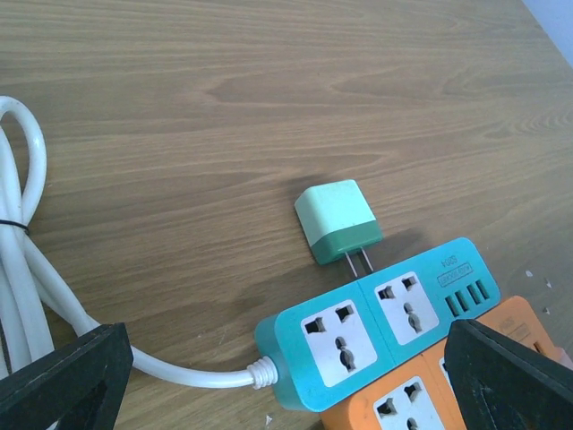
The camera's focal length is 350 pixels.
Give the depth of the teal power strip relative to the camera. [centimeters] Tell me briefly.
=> Close to 18.7 cm.
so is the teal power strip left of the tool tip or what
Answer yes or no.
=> no
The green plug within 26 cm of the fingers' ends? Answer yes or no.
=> yes
